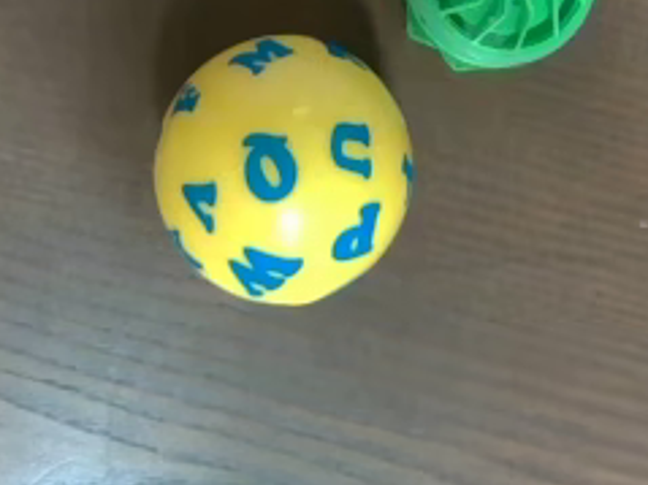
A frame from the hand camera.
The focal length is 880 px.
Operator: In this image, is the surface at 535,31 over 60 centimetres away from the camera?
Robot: no
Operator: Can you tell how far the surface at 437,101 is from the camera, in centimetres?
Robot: 26.4
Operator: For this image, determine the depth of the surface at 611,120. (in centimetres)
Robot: 27.2
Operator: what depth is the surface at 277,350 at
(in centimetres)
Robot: 26.0
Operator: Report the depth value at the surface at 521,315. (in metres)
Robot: 0.270
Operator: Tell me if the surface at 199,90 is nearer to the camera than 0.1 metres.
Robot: no
